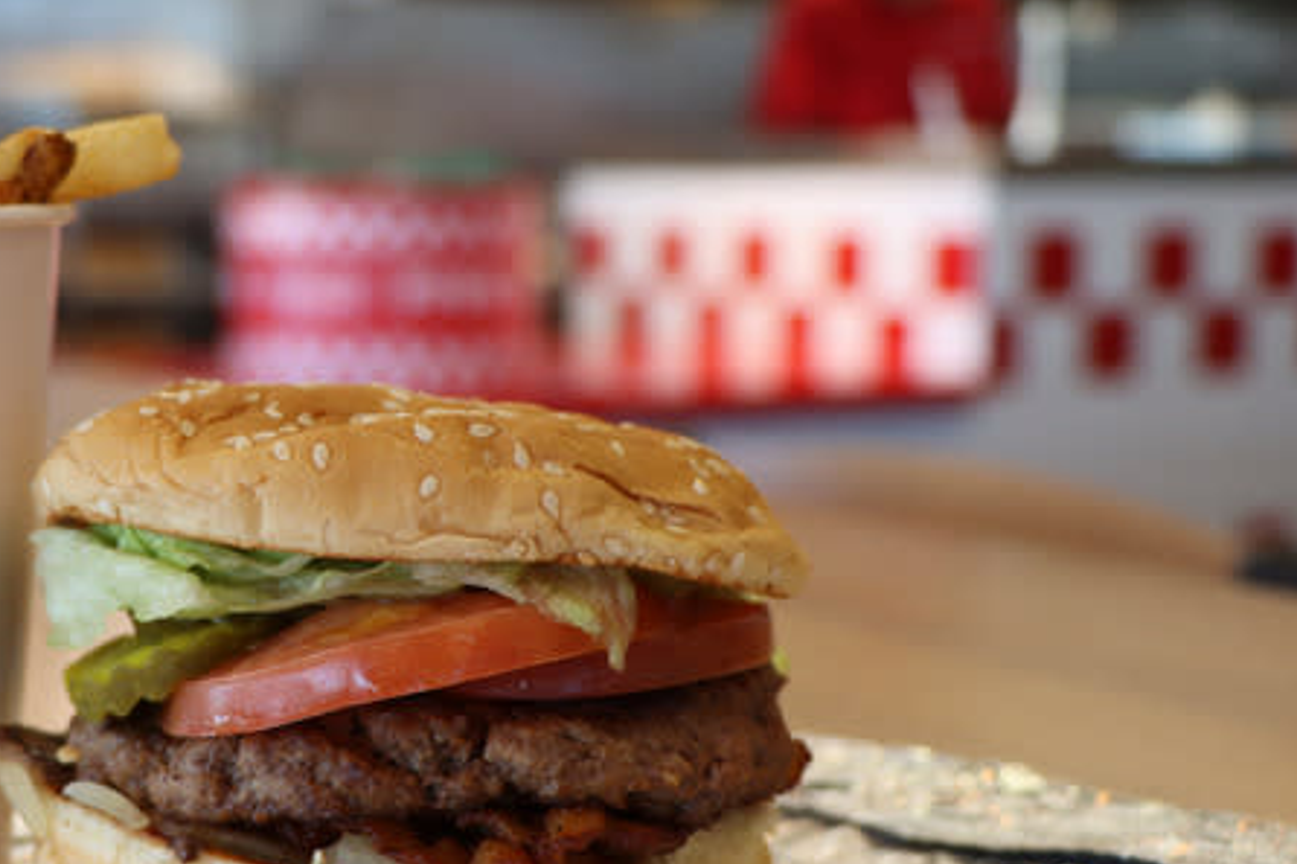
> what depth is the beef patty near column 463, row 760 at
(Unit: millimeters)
474 millimeters
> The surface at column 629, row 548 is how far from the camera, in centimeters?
45.9 centimeters
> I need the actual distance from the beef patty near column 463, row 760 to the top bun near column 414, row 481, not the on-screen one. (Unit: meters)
0.046 meters
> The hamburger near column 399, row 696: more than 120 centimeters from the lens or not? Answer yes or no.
no
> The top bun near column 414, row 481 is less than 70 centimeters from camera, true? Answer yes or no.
yes
